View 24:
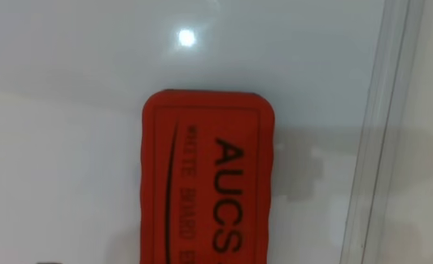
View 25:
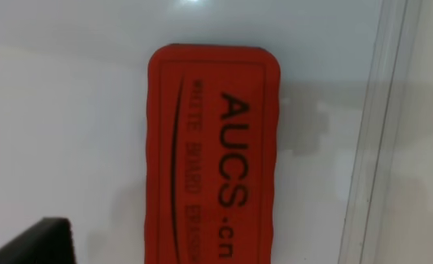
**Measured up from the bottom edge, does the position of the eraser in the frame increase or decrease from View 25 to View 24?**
decrease

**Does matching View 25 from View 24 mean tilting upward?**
no

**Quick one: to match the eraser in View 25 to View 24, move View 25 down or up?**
down

